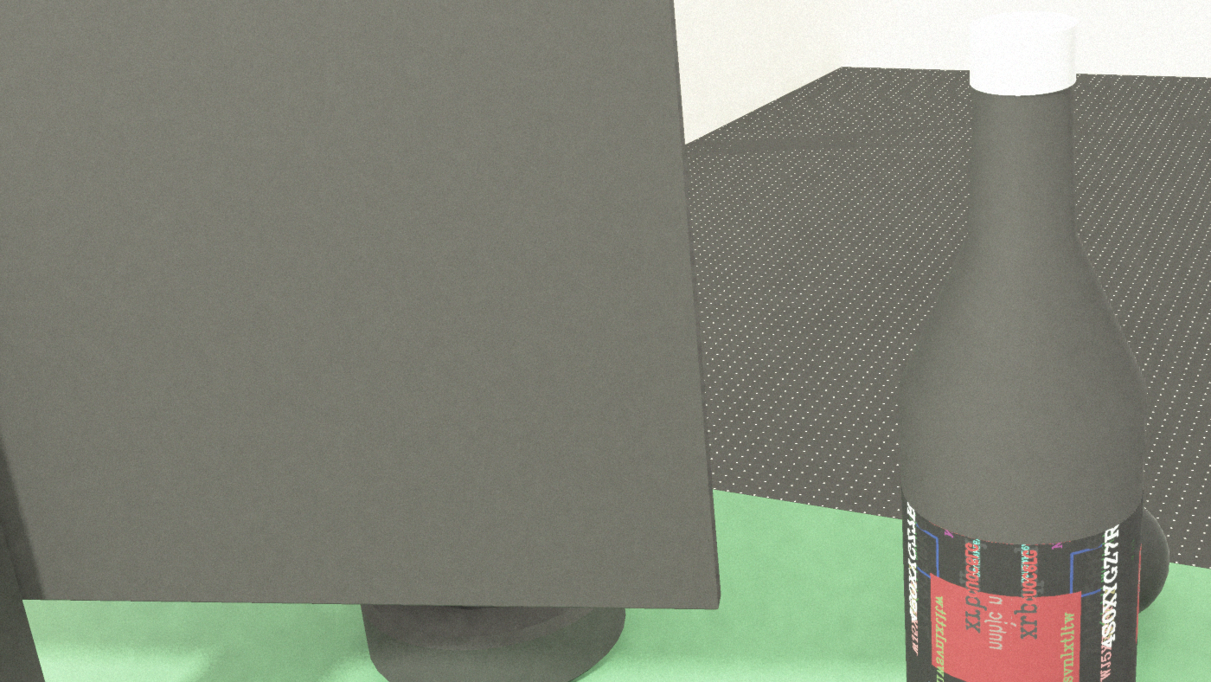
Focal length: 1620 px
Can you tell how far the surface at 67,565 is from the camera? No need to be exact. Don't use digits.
Fifty-six centimetres
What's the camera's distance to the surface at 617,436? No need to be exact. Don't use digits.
Fifty centimetres
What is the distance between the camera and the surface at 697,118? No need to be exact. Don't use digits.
Four hundred seventy-one centimetres
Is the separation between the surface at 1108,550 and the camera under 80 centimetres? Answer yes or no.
Yes
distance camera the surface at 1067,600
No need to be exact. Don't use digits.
Fifty centimetres
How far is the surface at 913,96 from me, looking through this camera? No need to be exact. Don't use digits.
Four hundred ninety-one centimetres
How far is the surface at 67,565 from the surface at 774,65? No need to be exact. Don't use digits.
Four hundred fifty-eight centimetres
